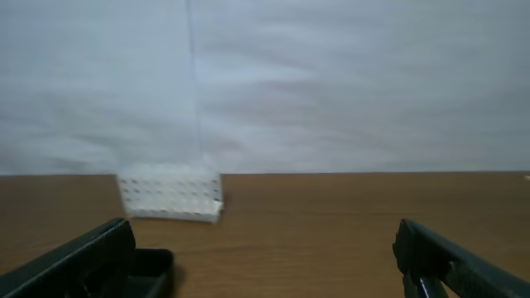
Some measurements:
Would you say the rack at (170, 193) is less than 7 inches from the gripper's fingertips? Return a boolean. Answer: False
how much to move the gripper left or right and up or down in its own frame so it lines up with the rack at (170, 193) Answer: Left: 6.9 inches, then down: 8.8 inches
